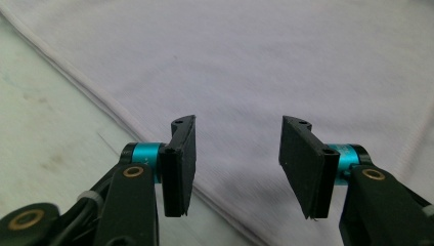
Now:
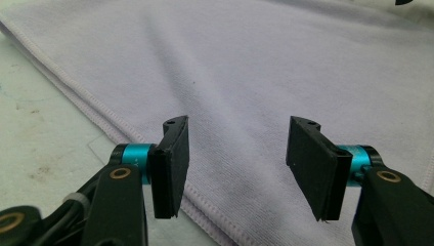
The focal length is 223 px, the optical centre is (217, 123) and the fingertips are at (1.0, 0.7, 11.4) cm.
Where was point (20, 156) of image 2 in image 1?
[32, 146]
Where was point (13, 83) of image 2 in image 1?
[19, 72]
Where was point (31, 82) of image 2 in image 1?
[36, 70]
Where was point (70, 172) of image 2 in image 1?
[82, 161]
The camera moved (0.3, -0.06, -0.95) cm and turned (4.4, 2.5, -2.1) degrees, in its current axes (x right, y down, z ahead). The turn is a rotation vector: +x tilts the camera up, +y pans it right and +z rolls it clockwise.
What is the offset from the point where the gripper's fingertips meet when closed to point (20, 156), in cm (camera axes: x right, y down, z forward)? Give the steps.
In image 1: (32, 146)
Lens distortion: small
Without the rotation = (32, 146) rotated by (-4.4, -2.5, 2.1) degrees = (12, 157)
Parallax in x = 12 - 20 = -8 px, too small to triangulate
Estimated depth ~ 14.1 cm
Right of the camera = (x - centre x) * depth / focal length = (20 - 217) * 14.1 / 223 = -12.5 cm
Down from the camera = (y - centre y) * depth / focal length = (156 - 123) * 14.1 / 223 = 2.1 cm
From the fingertips = (right, down, depth) - fingertips = (-12.5, 2.1, 14.1) - (1.0, 0.7, 11.4) = (-13.5, 1.4, 2.7) cm
Between the fingers? no
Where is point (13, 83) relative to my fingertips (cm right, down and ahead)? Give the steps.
In image 1: (19, 72)
Lens distortion: small
Without the rotation = (19, 72) rotated by (-4.4, -2.5, 2.1) degrees = (6, 81)
Parallax in x = 6 - 13 = -7 px, too small to triangulate
Estimated depth ~ 18.0 cm
Right of the camera = (x - centre x) * depth / focal length = (13 - 217) * 18.0 / 223 = -16.5 cm
Down from the camera = (y - centre y) * depth / focal length = (83 - 123) * 18.0 / 223 = -3.2 cm
From the fingertips = (right, down, depth) - fingertips = (-16.5, -3.2, 18.0) - (1.0, 0.7, 11.4) = (-17.5, -3.9, 6.6) cm
Between the fingers? no
